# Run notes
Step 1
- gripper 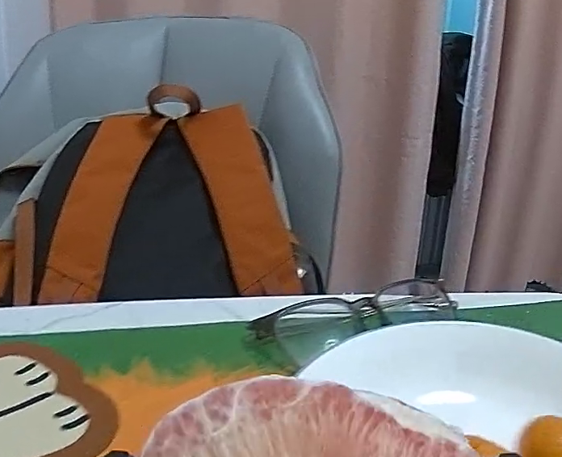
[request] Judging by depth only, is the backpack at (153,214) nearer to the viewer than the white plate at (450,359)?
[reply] no
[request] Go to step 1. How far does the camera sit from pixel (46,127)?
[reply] about 28.5 in
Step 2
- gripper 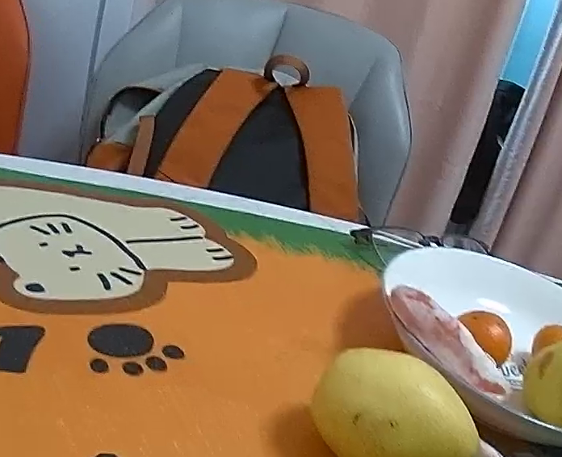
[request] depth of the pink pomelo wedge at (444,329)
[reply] about 12.3 in
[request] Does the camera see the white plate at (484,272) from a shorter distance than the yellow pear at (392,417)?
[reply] no
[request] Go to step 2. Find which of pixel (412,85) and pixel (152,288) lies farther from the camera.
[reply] pixel (412,85)
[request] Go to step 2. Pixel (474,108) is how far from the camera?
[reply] about 62.8 in
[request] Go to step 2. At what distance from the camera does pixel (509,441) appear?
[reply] about 12.5 in
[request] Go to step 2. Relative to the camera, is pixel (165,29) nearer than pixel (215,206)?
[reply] no
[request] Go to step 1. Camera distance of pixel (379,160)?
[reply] about 60.4 in
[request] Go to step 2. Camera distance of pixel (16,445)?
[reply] about 9.3 in
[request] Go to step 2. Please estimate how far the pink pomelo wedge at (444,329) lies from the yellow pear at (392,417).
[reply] about 3.4 in
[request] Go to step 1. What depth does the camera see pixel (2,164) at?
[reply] about 27.3 in
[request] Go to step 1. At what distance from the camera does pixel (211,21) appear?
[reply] about 30.6 in
